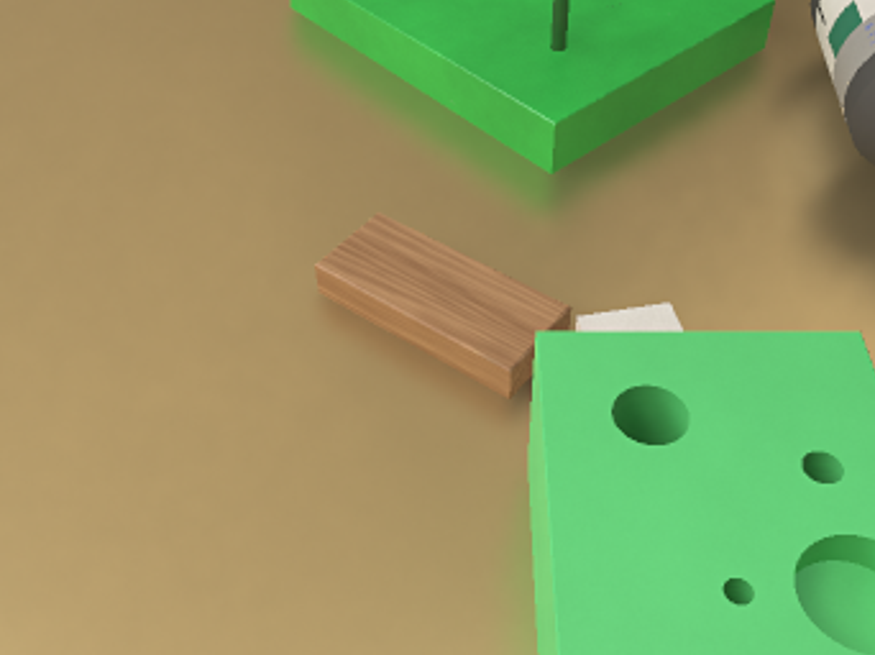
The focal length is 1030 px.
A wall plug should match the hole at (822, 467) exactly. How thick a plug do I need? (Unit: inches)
approximately 0.4 inches
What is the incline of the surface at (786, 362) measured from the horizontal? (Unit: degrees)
approximately 0 deg
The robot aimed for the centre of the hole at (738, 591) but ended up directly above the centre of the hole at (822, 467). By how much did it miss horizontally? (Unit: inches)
approximately 1.7 inches
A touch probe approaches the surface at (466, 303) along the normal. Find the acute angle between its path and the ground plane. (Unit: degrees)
approximately 90 deg
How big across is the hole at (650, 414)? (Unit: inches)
approximately 0.8 inches
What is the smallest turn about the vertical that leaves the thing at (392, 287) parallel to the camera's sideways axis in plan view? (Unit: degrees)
approximately 37 deg
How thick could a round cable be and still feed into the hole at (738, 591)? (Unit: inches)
approximately 0.3 inches
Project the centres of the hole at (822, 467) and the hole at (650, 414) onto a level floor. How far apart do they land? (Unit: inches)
approximately 1.7 inches
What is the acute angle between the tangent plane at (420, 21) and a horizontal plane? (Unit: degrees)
approximately 0 deg
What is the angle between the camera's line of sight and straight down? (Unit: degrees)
approximately 43 deg
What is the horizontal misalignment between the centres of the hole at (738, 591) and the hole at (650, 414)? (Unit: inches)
approximately 2.0 inches
